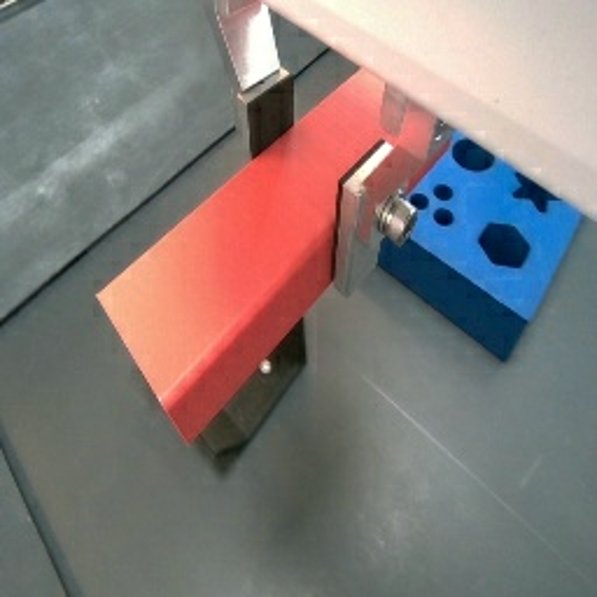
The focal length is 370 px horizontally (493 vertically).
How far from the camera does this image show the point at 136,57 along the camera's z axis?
463 millimetres

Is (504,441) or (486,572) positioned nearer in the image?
(486,572)

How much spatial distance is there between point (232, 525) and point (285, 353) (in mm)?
117

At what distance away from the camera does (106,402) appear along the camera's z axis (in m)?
0.339

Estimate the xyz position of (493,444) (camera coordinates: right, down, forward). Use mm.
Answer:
(163, 89, 292)

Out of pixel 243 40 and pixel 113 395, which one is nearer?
pixel 243 40

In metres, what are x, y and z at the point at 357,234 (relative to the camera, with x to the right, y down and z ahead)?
(0.021, -0.015, 0.113)

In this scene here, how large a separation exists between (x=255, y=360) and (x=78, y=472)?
274mm

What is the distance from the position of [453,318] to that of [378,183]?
0.885ft

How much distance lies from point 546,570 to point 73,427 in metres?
0.388

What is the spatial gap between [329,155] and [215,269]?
54 mm

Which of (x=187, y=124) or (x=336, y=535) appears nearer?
(x=336, y=535)

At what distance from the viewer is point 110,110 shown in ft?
1.462

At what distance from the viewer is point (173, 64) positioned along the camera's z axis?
1.586ft

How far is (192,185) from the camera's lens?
0.474 m

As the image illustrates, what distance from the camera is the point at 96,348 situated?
368mm

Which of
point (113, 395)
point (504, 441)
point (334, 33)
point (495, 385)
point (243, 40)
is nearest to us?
point (334, 33)

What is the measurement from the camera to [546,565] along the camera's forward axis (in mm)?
251

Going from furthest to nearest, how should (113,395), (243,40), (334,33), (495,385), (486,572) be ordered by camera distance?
1. (113,395)
2. (495,385)
3. (486,572)
4. (243,40)
5. (334,33)

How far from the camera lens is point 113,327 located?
378mm

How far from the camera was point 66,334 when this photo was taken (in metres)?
0.379

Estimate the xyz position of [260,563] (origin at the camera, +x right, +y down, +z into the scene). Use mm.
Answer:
(-23, 147, 267)

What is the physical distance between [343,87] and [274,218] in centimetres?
6.2
